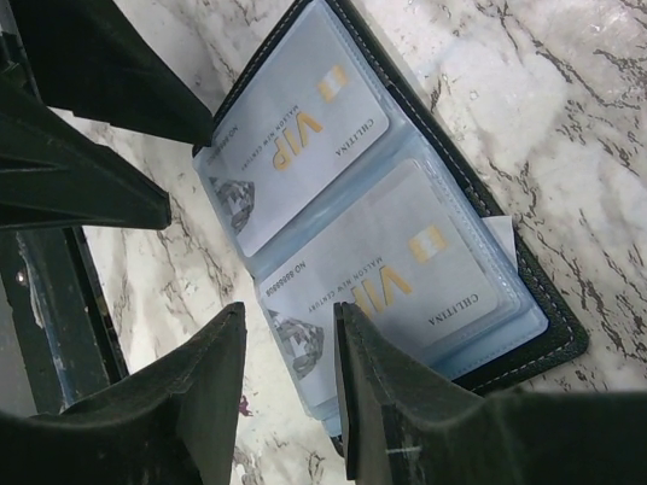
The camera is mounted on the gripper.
[INFO] depth reading for point (578, 83): 0.132 m
[INFO] point (28, 364) camera range: 0.385 m
[INFO] camera depth of point (213, 168): 0.212 m
[INFO] depth difference (point (28, 395) farther than point (29, 40)): 0.207 m
[INFO] nearest pick (point (83, 174), point (297, 40)): point (83, 174)
[INFO] Distance (point (297, 40), point (28, 395)): 0.382 m
